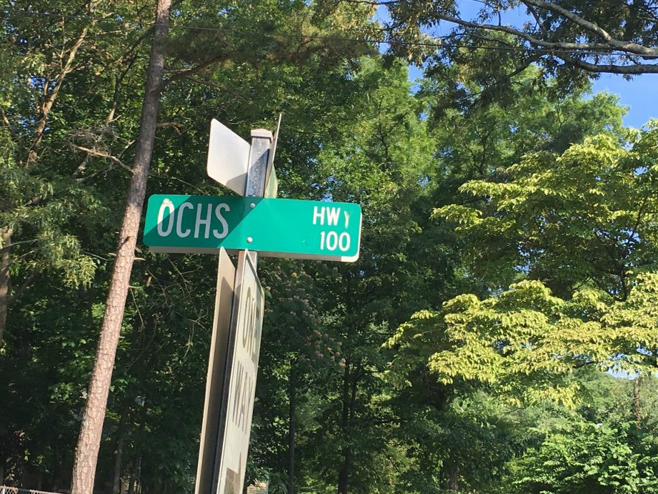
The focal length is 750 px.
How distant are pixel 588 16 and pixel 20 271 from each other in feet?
47.2

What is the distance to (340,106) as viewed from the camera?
1804 cm

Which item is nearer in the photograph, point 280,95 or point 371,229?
point 280,95

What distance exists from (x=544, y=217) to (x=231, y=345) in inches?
593

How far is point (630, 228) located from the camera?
50.5 feet

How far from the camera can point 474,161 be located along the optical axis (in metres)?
25.3

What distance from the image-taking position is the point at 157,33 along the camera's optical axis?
12538 millimetres

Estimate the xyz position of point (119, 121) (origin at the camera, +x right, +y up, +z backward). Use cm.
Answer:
(-480, 288, -1721)

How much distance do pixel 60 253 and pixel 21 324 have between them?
926 cm

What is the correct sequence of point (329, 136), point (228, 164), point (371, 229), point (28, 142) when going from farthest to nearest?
1. point (371, 229)
2. point (329, 136)
3. point (28, 142)
4. point (228, 164)

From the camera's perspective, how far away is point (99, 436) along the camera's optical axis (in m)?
11.3

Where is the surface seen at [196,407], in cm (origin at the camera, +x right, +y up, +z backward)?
(-314, -380, -1789)

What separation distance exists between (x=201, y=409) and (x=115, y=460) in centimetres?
279

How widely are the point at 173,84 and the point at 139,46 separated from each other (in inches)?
50.8

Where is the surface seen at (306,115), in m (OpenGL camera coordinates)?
(-0.52, 3.01, -17.18)

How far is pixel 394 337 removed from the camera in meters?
16.9

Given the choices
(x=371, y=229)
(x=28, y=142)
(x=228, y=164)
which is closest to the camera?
(x=228, y=164)

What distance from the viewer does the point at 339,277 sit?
73.7ft

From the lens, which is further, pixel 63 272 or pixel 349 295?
pixel 349 295

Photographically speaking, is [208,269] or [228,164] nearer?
[228,164]

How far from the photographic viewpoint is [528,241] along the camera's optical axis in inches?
654

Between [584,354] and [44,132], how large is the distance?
11.8 meters

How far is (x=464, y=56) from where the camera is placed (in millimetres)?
17313
